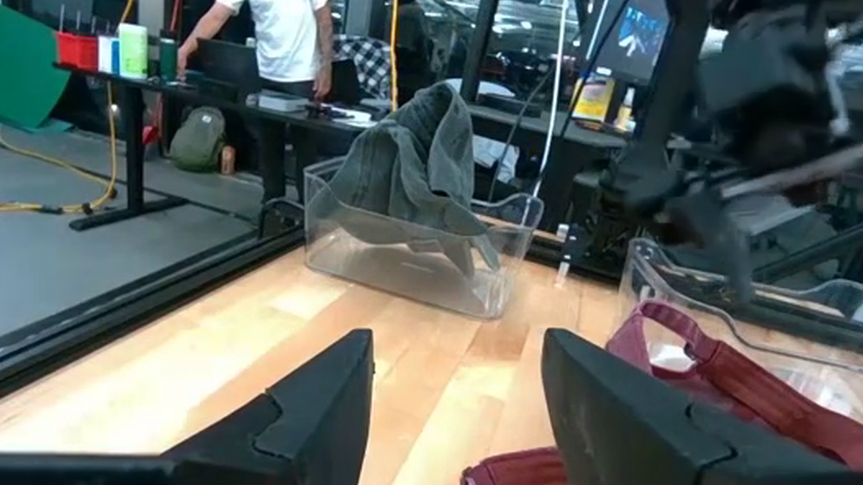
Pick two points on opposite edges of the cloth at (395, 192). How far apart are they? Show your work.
Actual span ~ 17.5 cm
Edge pixels: (314, 209), (472, 176)
Span in the image = sqrt((472 - 314)**2 + (209 - 176)**2) = 161 px
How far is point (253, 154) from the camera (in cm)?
444.7
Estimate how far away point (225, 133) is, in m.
4.383
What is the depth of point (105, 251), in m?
2.656
